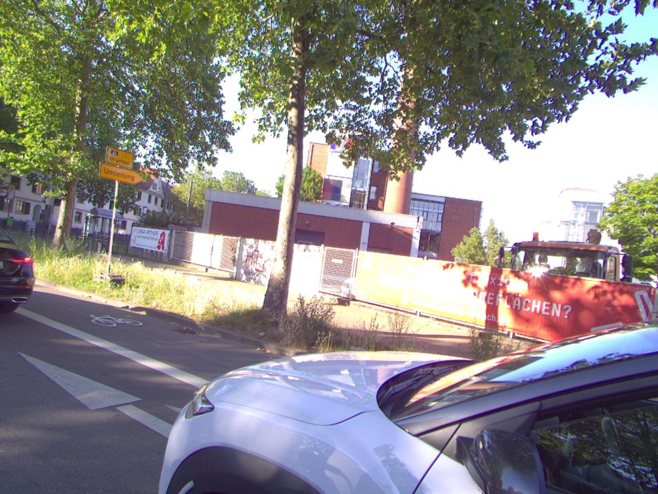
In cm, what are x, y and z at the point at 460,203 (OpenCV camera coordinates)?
(1917, -610, 6337)

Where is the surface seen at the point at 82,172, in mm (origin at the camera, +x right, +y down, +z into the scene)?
(-8560, -2499, 14484)

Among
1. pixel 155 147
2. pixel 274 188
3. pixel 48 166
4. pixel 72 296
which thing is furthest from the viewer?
pixel 274 188

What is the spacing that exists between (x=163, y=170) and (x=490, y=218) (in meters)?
45.4

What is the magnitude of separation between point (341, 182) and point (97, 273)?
4464cm

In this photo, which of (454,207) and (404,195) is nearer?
(404,195)

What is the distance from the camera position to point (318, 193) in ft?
173

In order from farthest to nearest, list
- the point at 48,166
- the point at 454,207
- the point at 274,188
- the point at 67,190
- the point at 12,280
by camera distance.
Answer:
the point at 454,207 → the point at 274,188 → the point at 67,190 → the point at 48,166 → the point at 12,280

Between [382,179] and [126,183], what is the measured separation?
54784 mm

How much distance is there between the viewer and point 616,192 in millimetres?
27078

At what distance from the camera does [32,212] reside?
184 feet

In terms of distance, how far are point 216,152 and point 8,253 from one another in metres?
13.0

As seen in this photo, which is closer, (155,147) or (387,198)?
(155,147)

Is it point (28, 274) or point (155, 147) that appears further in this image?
point (155, 147)

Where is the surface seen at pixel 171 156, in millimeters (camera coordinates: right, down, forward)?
(-7055, -3910, 18846)

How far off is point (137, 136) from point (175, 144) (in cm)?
160

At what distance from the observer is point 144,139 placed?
831 inches

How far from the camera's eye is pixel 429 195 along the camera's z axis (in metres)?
63.3

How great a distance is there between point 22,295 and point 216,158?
13.1 meters

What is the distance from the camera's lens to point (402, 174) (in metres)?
10.2

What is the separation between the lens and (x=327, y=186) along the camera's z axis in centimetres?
5467

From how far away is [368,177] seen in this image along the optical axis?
55.2 m

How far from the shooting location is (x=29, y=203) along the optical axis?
5558 centimetres
